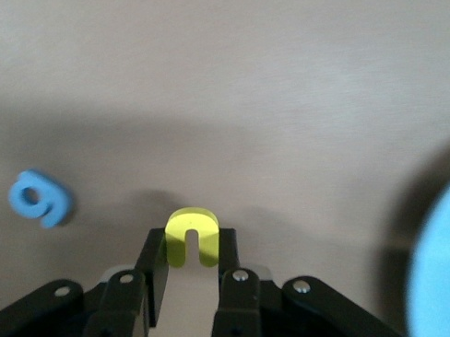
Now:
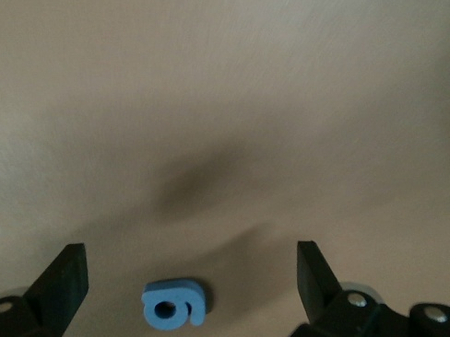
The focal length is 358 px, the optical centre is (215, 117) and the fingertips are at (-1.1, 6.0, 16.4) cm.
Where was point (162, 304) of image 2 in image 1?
[31, 189]
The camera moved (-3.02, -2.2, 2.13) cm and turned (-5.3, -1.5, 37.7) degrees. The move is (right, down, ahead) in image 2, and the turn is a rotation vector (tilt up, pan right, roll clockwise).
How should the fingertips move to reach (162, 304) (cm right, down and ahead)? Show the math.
In image 1: (31, 189)
Lens distortion: small
Corrected for the turn = (31, 189) rotated by (5.3, 1.5, -37.7) degrees = (116, 247)
Parallax in y = 247 − 304 = -57 px
Pixels from centre = 247 − 117 = 130 px
Depth = (focal length × move down − pixels from centre × move ahead) / parallax = (358 × (-2.2) − 130 × 2.13) / (-57) = (-787.6 − 276.9) / (-57) = -1064.5 / (-57) = 18.7 cm
Right of the camera = (x − centre x) × depth / focal length = (162 − 215) × 18.7 / 358 = -2.8 cm
Down from the camera = (y − centre y) × depth / focal length = (304 − 117) × 18.7 / 358 = 9.8 cm
Offset = (right, down, depth) − fingertips = (-2.8, 9.8, 18.7) − (-1.1, 6.0, 16.4) = (-1.7, 3.8, 2.3) cm
Is that point where the fingertips would close? no
